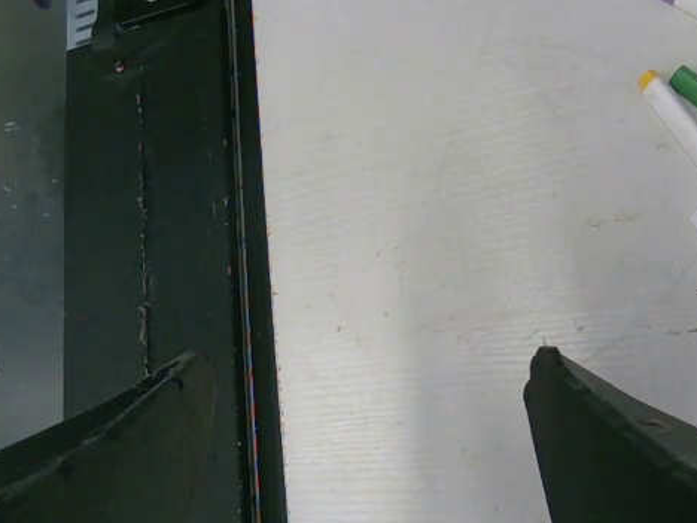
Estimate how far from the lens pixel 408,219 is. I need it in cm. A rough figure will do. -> About 37cm from the camera.
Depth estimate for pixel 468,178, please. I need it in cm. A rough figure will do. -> It's roughly 36cm from the lens.
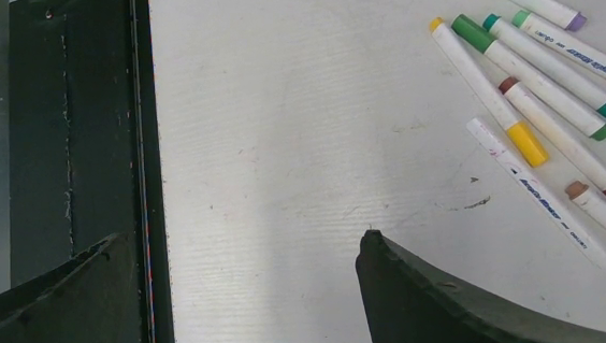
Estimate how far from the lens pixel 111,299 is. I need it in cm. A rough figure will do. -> About 12cm from the camera.
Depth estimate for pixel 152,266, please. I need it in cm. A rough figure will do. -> It's roughly 36cm from the lens.
